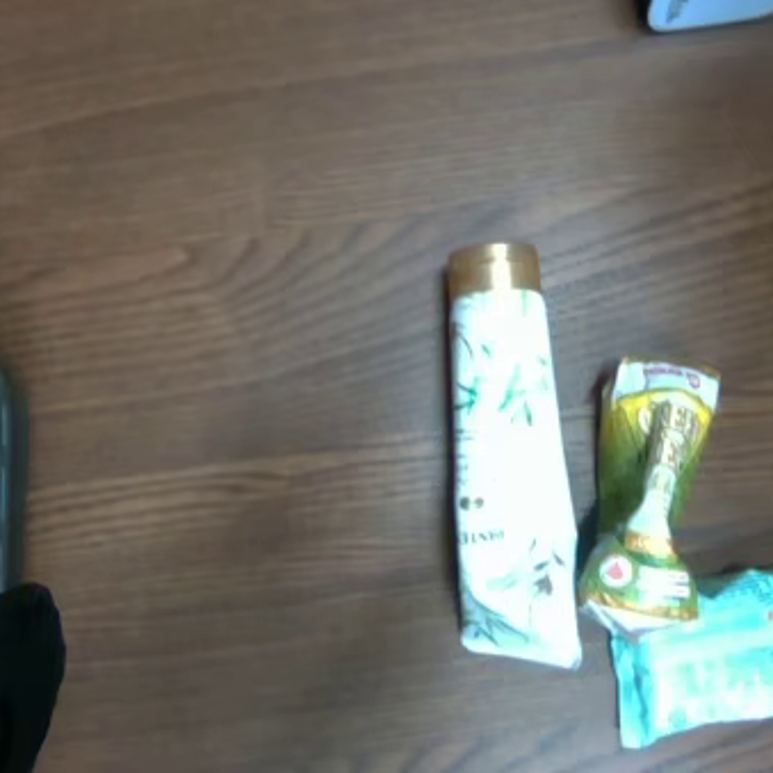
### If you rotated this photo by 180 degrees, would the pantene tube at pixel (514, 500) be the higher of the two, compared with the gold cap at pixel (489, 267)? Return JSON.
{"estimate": "yes"}

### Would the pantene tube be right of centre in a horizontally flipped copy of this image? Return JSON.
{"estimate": "no"}

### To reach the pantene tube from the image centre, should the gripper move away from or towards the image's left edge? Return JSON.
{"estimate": "away from"}

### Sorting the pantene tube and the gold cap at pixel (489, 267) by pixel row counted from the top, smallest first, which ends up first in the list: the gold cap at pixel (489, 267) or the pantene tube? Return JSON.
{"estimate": "the gold cap"}

